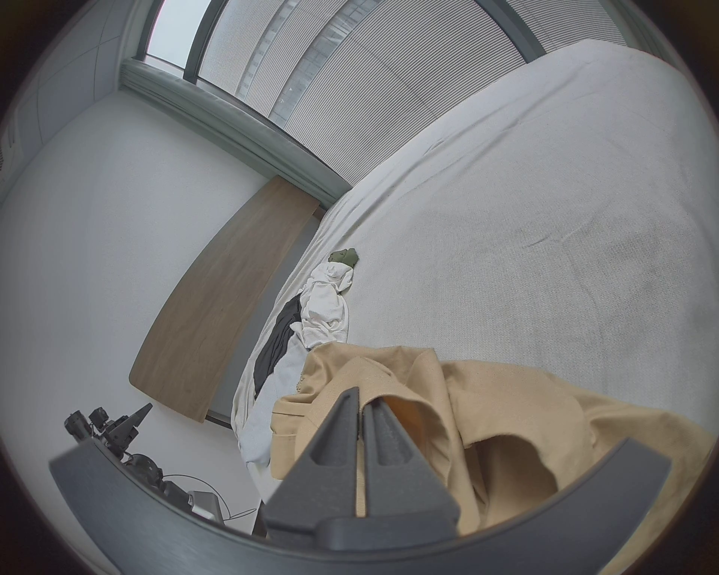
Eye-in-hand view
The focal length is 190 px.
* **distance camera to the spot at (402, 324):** 0.25 metres
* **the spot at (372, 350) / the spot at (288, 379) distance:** 0.30 metres
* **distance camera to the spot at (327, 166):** 1.23 metres
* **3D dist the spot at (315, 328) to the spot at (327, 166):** 1.27 metres
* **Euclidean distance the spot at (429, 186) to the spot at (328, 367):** 0.41 metres
